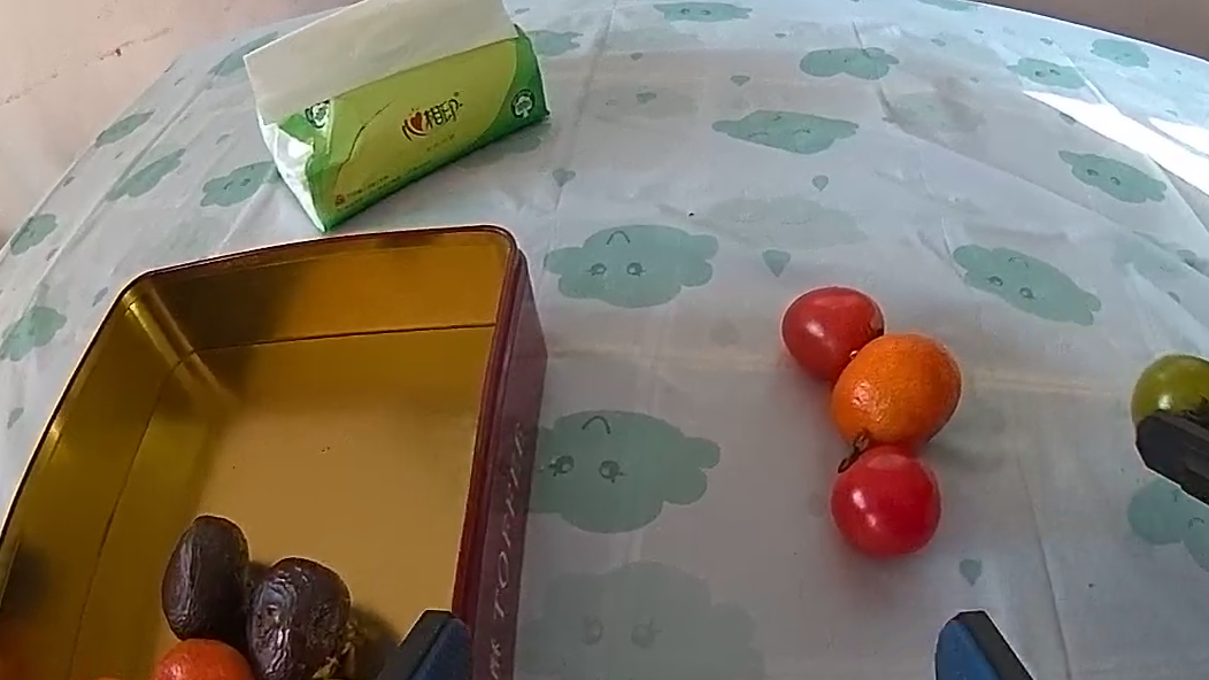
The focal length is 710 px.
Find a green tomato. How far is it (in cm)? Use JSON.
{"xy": [1178, 384], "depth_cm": 17.6}
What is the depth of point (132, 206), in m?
0.330
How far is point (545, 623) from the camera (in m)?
0.190
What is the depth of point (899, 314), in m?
0.260
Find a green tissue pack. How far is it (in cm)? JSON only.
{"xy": [386, 89], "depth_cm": 27.3}
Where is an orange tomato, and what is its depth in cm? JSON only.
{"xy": [896, 389], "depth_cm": 19.8}
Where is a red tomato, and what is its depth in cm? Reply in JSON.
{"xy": [826, 327], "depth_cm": 22.4}
